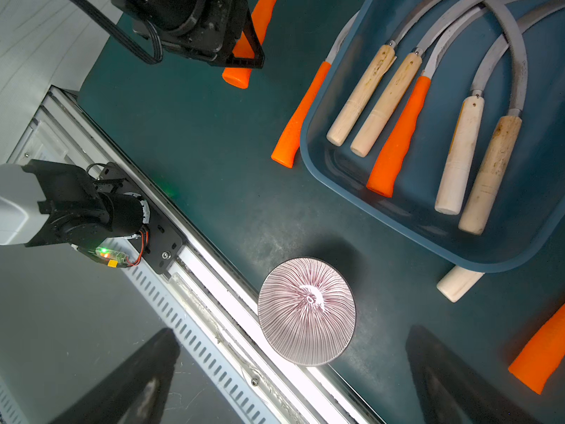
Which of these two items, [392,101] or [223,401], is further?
[223,401]

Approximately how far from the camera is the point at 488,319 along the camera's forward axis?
0.909 feet

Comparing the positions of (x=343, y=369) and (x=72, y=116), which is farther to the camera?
(x=72, y=116)

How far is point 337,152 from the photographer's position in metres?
0.323

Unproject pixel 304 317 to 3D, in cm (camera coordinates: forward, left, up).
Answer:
(30.7, -2.9, -12.6)

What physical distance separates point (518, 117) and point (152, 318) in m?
0.554

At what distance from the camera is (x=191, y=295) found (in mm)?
369

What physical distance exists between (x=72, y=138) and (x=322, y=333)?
538 mm

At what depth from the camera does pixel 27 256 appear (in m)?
0.465

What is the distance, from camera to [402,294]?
0.987 ft

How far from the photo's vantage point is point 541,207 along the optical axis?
22.2cm

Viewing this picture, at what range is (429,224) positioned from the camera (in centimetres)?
29.3

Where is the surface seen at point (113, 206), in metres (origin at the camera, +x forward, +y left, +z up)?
(0.315, 0.223, 0.007)

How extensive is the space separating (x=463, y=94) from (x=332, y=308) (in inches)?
11.61

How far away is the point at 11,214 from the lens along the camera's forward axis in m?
0.216

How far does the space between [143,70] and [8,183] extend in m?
0.290

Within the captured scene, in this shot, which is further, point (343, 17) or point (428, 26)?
point (343, 17)

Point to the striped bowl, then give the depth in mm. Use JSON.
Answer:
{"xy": [305, 312], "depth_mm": 309}
